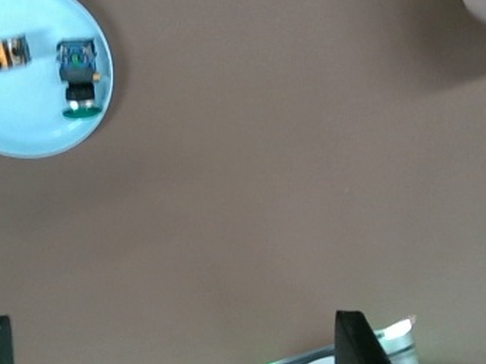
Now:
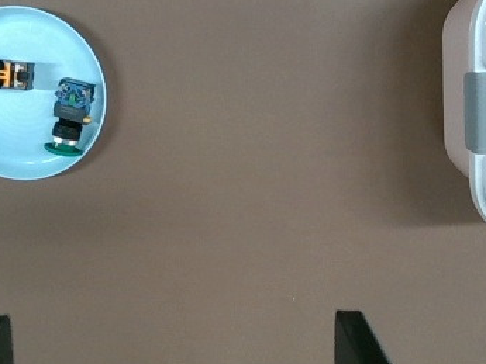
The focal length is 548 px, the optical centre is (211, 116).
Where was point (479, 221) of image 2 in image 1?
out of view
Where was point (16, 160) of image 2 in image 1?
[39, 136]
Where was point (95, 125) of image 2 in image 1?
[106, 80]
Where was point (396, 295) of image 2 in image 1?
[444, 158]
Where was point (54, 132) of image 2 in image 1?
[68, 98]
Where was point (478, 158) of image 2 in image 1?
out of view
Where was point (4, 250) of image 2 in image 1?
[56, 223]
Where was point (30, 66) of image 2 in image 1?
[22, 38]
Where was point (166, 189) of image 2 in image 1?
[195, 120]
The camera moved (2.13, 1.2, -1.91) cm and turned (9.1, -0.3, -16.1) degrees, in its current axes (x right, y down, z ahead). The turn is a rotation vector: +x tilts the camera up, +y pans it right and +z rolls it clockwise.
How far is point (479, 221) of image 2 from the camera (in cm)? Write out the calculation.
In image 1: out of view, so can't triangulate
Estimated depth ≈ 59.3 cm
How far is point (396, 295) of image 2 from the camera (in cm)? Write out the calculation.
In image 1: (444, 158)
Lens distortion: small
Corrected for the turn = (444, 158) rotated by (-9.1, 0.3, 16.1) degrees = (422, 313)
Disparity in x = 422 - 396 = 26 px
Pixels from centre = 422 - 211 = 211 px
Depth = (focal length × move right - pixels from centre × move ahead) / disparity = (548 × 2.13 - 211 × (-1.91)) / 26 = (1167.24 - (-403.01)) / 26 = 1570.25 / 26 = 60.4 cm
